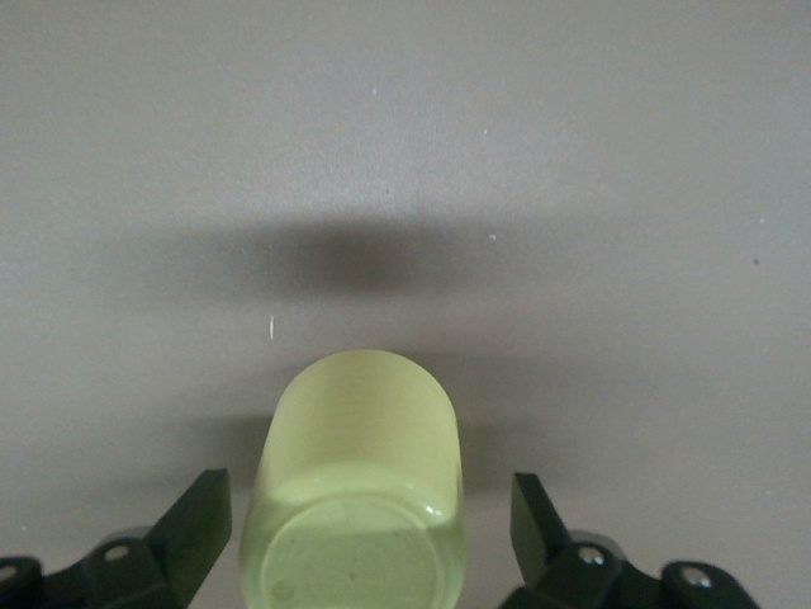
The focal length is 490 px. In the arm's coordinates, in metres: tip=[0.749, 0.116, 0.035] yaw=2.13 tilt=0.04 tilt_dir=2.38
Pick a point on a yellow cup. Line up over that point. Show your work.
Yellow cup: pixel (361, 444)
Going straight down, the gripper lands at: (376, 485)
Gap right in the image ≈ -0.002 m
Gap up in the image ≈ 0.029 m
Image right, in the arm's axes = (cos(yaw), sin(yaw)) = (cos(2.13), sin(2.13)) = (-0.531, 0.848)
Image up, in the arm's axes = (-sin(yaw), cos(yaw)) = (-0.848, -0.531)
Move = gap right × image right + gap up × image up = -0.002 × (-0.531, 0.848) + 0.029 × (-0.848, -0.531) = (-0.024, -0.017) m
Target = tip + move = (0.749, 0.116) + (-0.024, -0.017) = (0.725, 0.099) m
Length of the move = √((-0.024)² + (-0.017)²) = 0.029 m
Already lined up (within 0.02 m)? 0.029 ≥ 0.02, so no
